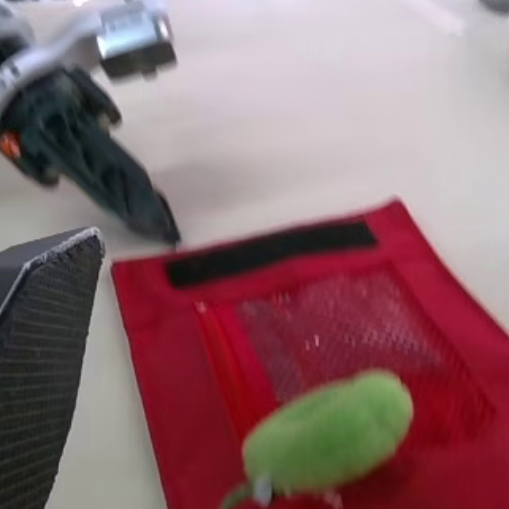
Question: In this image, is the green puff at 343,428 narrower than 20 millimetres? Return a boolean.
Answer: false

Question: How far does the green puff at 343,428 extend at its longest? Answer in millimeters. No need to be exact. Say it as you would aloud.
Answer: sixty-six millimetres

Question: For the red pouch at 208,365 and the green puff at 343,428, whose distance to the camera is larger?
Answer: the red pouch

